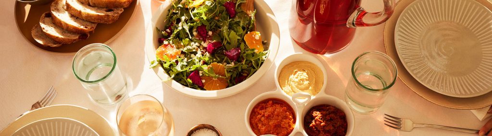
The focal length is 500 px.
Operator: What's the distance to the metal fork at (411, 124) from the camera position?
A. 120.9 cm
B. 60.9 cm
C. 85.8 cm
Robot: C.
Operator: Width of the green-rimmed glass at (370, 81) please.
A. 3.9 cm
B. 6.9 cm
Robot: B.
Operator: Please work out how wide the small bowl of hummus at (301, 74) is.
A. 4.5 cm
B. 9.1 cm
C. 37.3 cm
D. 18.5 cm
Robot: B.
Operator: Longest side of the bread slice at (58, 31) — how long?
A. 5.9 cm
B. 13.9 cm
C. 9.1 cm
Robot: C.
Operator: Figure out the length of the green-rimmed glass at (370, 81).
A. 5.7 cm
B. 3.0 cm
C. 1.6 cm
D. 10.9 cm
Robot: D.
